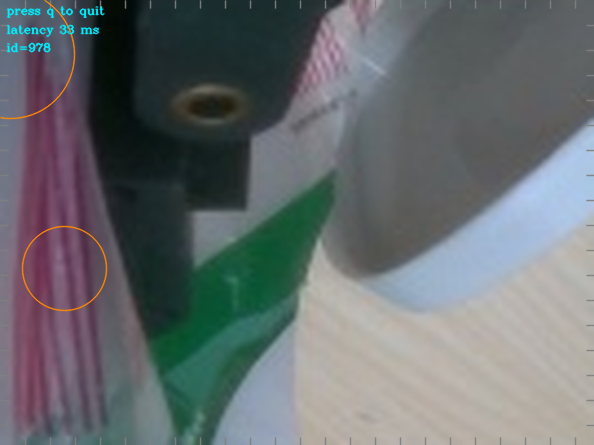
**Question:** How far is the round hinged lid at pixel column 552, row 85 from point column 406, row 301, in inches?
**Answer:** 1.4

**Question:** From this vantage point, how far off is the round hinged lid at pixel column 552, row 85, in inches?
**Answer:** 5.3

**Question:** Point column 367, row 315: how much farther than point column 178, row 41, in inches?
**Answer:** 12.0

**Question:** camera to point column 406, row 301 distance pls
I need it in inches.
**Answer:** 5.6

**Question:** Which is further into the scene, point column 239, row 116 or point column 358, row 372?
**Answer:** point column 358, row 372

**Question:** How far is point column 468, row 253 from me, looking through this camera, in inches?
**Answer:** 5.2

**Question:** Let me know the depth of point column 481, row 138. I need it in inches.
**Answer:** 5.6

